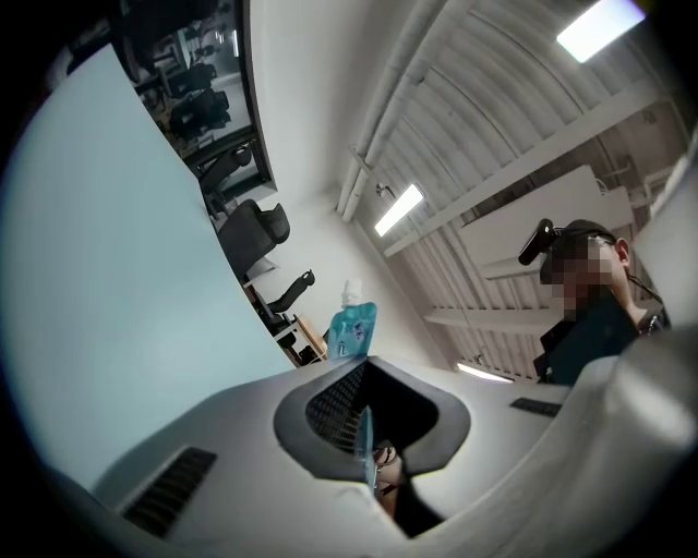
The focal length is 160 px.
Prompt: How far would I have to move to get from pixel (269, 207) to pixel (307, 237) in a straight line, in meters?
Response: Just about 0.874 m.

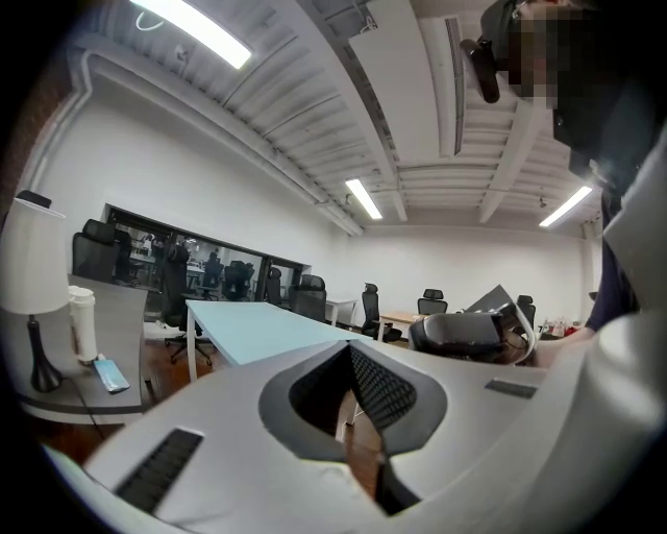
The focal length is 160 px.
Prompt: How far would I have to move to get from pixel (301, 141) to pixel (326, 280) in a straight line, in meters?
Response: Just about 3.075 m.

